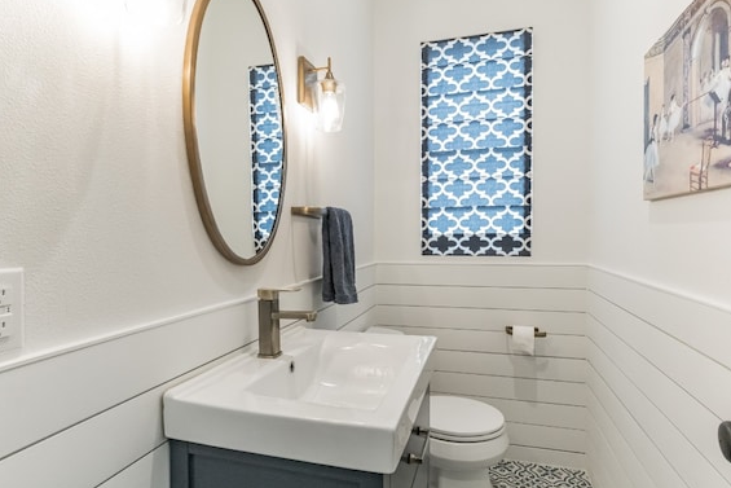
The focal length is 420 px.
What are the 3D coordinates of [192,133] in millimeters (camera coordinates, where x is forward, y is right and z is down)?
(988, -407, -259)

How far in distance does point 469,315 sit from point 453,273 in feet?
0.84

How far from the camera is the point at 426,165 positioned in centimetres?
254

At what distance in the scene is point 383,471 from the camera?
2.49ft

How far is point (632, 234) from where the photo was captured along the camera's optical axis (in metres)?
1.58

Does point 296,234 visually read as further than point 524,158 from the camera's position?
No

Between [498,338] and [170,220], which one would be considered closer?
[170,220]

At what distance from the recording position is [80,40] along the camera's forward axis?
0.73 m

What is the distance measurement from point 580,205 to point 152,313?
7.14 ft

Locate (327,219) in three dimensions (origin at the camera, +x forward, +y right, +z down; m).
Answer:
(1.69, -0.15, -0.10)

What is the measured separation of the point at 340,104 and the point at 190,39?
2.52 feet

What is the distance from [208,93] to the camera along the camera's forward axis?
107 cm

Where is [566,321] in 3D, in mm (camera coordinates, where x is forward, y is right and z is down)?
(2313, 1101, 425)

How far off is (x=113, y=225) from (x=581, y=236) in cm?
224

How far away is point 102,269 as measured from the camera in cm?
78

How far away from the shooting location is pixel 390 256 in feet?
8.55

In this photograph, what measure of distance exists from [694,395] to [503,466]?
151 cm

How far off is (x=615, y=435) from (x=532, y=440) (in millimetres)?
674

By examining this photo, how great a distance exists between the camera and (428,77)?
2.52 metres

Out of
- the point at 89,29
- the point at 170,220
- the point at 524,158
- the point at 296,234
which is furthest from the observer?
the point at 524,158

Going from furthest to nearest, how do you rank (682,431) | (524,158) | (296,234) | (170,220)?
(524,158), (296,234), (682,431), (170,220)

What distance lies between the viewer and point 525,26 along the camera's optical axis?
7.72 ft

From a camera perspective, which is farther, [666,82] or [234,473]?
[666,82]
